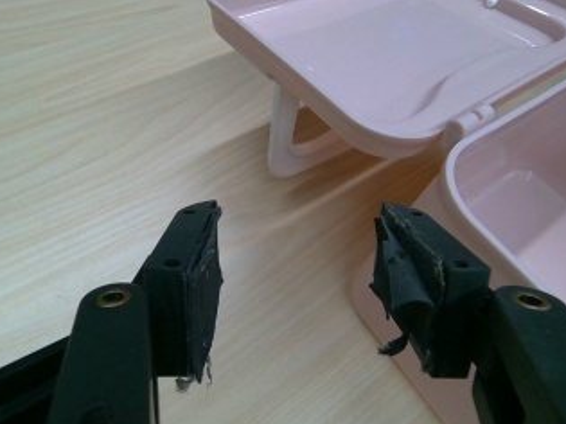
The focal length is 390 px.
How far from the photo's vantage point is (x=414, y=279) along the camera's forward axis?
86 millimetres

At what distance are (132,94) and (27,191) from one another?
10.7 centimetres

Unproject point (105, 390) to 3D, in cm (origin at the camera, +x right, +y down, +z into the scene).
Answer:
(-2.4, 2.4, 5.0)

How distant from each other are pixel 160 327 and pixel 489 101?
0.169m

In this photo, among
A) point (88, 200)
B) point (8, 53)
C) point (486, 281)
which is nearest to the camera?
point (486, 281)

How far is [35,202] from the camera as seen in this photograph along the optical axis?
243 millimetres

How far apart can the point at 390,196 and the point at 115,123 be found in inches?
8.32

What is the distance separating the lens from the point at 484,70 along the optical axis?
21.4 centimetres

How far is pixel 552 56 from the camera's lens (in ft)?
0.732

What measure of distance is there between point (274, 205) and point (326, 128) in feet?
0.282

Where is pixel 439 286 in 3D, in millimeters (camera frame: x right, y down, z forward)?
(31, 15, 78)

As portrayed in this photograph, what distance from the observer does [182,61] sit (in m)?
0.327

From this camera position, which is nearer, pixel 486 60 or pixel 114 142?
pixel 486 60

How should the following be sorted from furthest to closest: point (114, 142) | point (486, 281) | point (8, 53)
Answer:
1. point (8, 53)
2. point (114, 142)
3. point (486, 281)

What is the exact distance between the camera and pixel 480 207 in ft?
0.982

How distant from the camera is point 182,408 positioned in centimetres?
20.1

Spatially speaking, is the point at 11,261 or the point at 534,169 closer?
the point at 11,261

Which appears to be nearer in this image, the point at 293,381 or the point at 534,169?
the point at 293,381

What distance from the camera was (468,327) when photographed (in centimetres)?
7.8

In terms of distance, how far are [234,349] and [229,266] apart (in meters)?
0.050

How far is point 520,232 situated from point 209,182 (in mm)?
231

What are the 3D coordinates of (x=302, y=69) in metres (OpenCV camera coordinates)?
(0.009, -0.065, 0.177)

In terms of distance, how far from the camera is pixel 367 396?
0.221 metres
